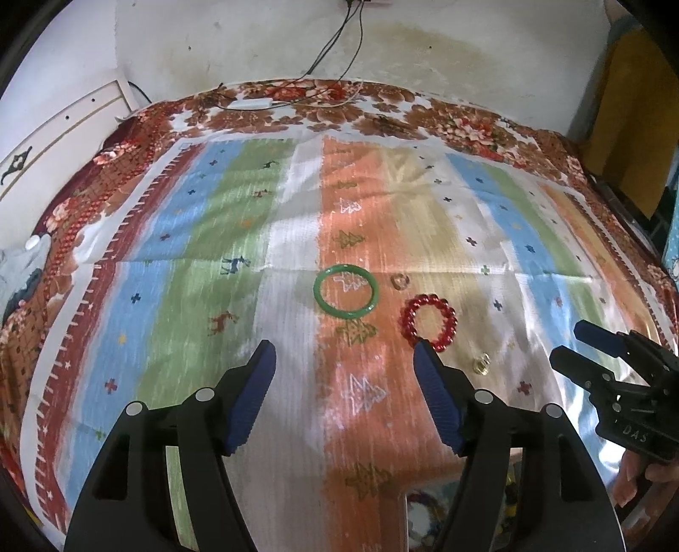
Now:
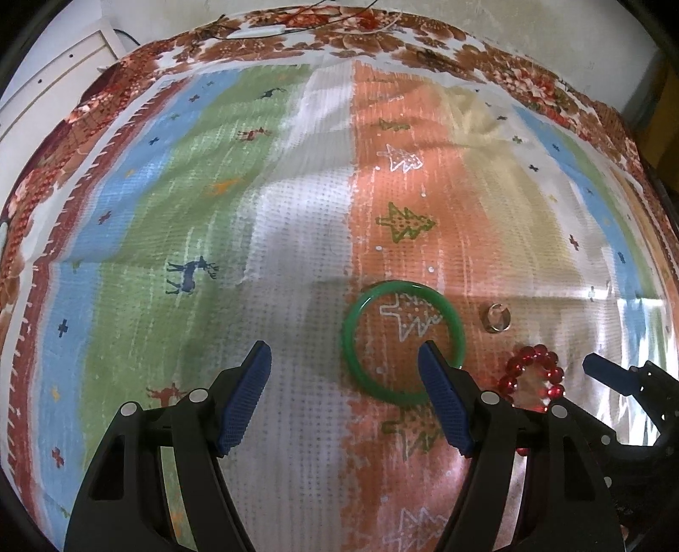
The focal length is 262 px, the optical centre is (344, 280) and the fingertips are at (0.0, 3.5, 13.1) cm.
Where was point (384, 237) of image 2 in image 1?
[336, 246]
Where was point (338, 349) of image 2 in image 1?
[312, 295]
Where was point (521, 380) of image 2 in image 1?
[419, 312]
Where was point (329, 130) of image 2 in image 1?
[307, 190]
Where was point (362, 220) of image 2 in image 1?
[324, 239]
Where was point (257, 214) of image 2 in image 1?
[270, 236]
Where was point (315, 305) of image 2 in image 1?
[301, 278]
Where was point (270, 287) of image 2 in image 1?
[278, 270]
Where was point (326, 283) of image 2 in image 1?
[306, 267]
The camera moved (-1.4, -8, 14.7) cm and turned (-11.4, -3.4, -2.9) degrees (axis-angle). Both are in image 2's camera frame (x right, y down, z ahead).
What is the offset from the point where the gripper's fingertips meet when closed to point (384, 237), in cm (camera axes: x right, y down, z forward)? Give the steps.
Match in image 1: (336, 246)
Lens distortion: small
With the camera's turn undone = (336, 246) rotated by (11.4, 3.4, 2.9) degrees = (355, 191)
Disparity in y = 191 − 237 = -46 px
Pixels from centre = 191 − 280 = -89 px
Depth = (focal length × move down − pixels from centre × move ahead) / disparity = (262 × (-8) − (-89) × 14.7) / (-46) = (-2096 − (-1308.3)) / (-46) = -787.7 / (-46) = 17.1 cm
Right of the camera = (x − centre x) × depth / focal length = (384 − 344) × 17.1 / 262 = 2.6 cm
Down from the camera = (y − centre y) × depth / focal length = (237 − 280) × 17.1 / 262 = -2.8 cm
From the fingertips = (right, down, depth) − fingertips = (2.6, -2.8, 17.1) − (0.0, 3.5, 13.1) = (2.6, -6.3, 4.0) cm
Would closing now pinch that exact spot? no
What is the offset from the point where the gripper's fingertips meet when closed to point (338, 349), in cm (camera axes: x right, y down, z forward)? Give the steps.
Match in image 1: (312, 295)
Lens distortion: small
With the camera's turn undone = (312, 295) rotated by (11.4, 3.4, 2.9) degrees = (328, 241)
Disparity in y = 241 − 349 = -108 px
Pixels from centre = 241 − 280 = -39 px
Depth = (focal length × move down − pixels from centre × move ahead) / disparity = (262 × (-8) − (-39) × 14.7) / (-108) = (-2096 − (-573.3)) / (-108) = -1522.7 / (-108) = 14.1 cm
Right of the camera ≈ -0.3 cm
Down from the camera ≈ 3.9 cm
From the fingertips = (right, down, depth) − fingertips = (-0.3, 3.9, 14.1) − (0.0, 3.5, 13.1) = (-0.3, 0.4, 1.0) cm
Would closing now pinch that exact spot? maybe
